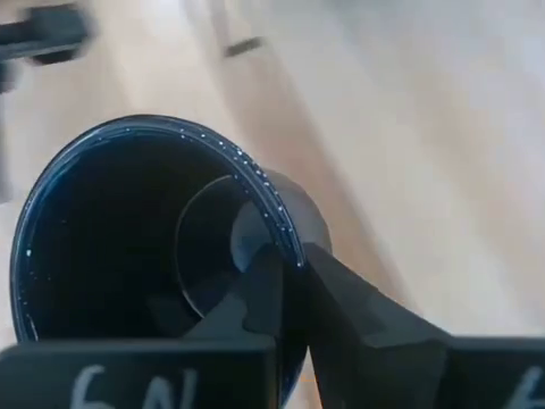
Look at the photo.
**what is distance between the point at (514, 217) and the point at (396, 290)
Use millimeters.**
140 mm or so.

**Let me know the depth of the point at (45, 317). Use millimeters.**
About 122 mm.

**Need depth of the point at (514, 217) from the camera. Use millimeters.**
Estimated at 376 mm.

